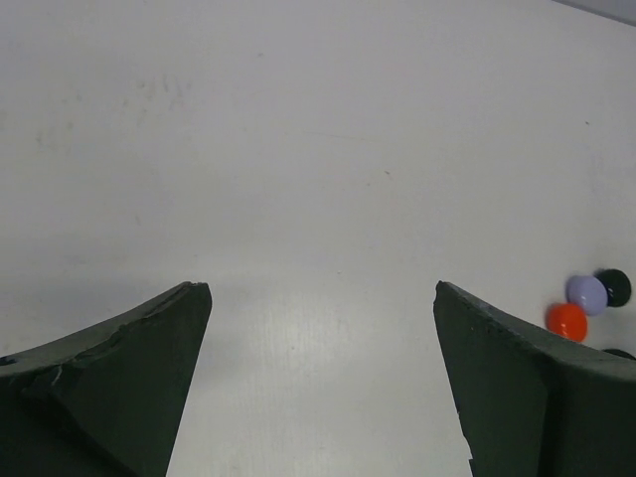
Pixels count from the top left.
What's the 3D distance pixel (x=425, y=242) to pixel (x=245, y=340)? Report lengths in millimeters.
210
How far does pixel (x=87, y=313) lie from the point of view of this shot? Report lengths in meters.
0.297
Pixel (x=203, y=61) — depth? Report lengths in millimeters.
363
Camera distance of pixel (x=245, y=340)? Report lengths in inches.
13.2
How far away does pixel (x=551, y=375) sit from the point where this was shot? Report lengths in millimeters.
72
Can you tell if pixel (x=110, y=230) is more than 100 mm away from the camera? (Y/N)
Y.
